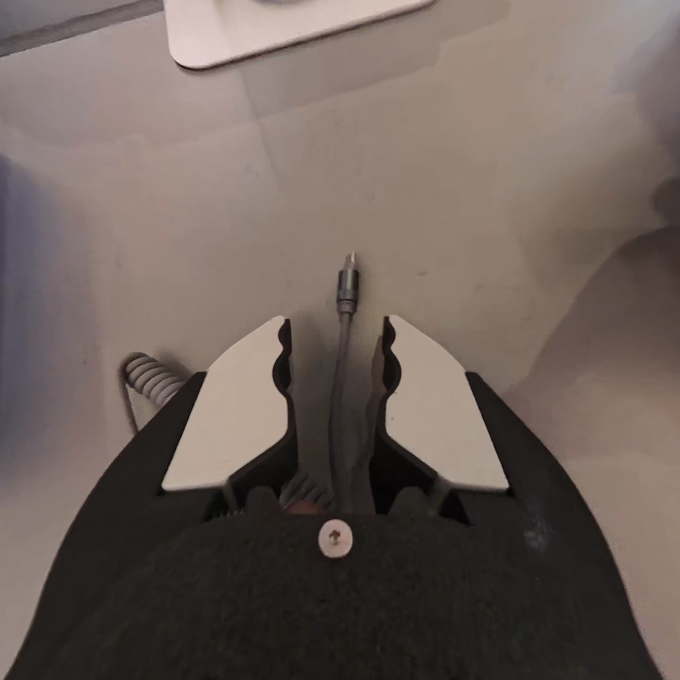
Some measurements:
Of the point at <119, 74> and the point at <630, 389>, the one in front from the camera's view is the point at <630, 389>.
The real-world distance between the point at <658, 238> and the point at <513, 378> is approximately 11.3 centimetres.
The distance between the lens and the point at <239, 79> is 22.1 centimetres.
